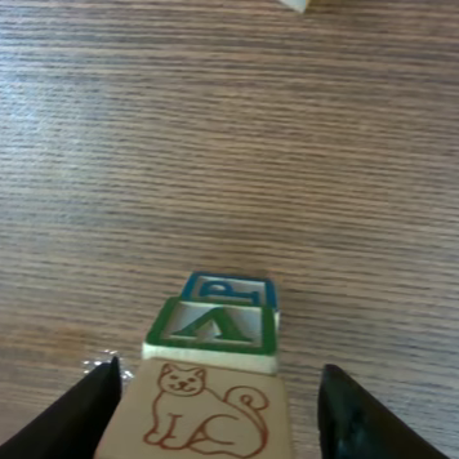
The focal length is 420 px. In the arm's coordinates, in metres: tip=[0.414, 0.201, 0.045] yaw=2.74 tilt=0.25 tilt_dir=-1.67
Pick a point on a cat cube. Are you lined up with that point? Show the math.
Cat cube: pixel (201, 413)
Going straight down, the gripper lands at: (218, 384)
Offset right in the picture ≈ -0.002 m
Offset up in the picture ≈ 0.005 m (measured in the arm's xy plane; from this camera angle, the point appears below the landing spot)
Picture right, in the arm's axes = (cos(yaw), sin(yaw)) = (cos(2.74), sin(2.74)) = (-0.920, 0.391)
Picture up, in the arm's axes = (-sin(yaw), cos(yaw)) = (-0.391, -0.920)
Move = offset right × picture right + offset up × picture up = -0.002 × (-0.920, 0.391) + 0.005 × (-0.391, -0.920) = (0.000, -0.005) m
New position = tip + move = (0.414, 0.201) + (0.000, -0.005) = (0.414, 0.196) m
Length of the move = √(0.000² + (-0.005)²) = 0.005 m
Lined up (within 0.02 m)? 0.005 < 0.02, so yes
